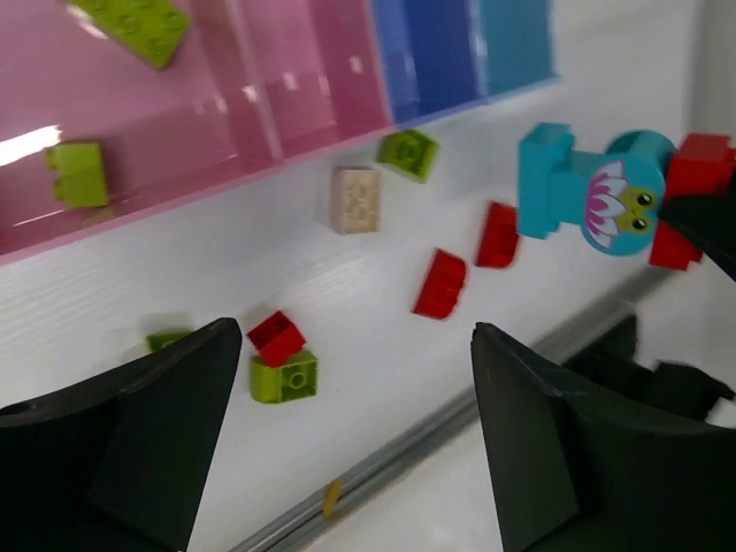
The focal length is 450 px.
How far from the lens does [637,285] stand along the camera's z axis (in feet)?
1.98

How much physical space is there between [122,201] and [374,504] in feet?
1.18

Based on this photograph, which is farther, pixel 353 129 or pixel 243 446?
pixel 243 446

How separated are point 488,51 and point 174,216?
10.94 inches

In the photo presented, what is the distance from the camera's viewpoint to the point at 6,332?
0.847 feet

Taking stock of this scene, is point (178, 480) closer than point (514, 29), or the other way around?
point (178, 480)

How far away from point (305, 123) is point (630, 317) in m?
0.51

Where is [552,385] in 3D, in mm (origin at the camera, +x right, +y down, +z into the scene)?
(37, 21, 89)

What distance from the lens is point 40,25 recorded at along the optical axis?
0.750ft

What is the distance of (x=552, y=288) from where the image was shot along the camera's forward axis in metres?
0.51

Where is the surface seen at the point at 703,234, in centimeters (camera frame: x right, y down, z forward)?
(15.9, -2.2, 21.2)

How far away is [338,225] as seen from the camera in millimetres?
335

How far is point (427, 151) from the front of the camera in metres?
0.35

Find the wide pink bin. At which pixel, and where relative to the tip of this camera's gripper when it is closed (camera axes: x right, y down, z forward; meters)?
(173, 115), offset (-0.111, -0.116, 0.120)

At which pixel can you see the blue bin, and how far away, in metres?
(431, 52), 0.319 metres

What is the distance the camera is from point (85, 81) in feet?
0.80

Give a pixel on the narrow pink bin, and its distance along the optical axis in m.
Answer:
(328,69), 0.302 m

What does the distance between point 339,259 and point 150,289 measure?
13.8cm

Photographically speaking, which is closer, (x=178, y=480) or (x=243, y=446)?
(x=178, y=480)

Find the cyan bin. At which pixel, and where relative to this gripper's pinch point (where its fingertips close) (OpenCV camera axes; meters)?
(512, 40), offset (0.117, -0.201, 0.195)

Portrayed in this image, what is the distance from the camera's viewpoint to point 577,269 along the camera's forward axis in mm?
524
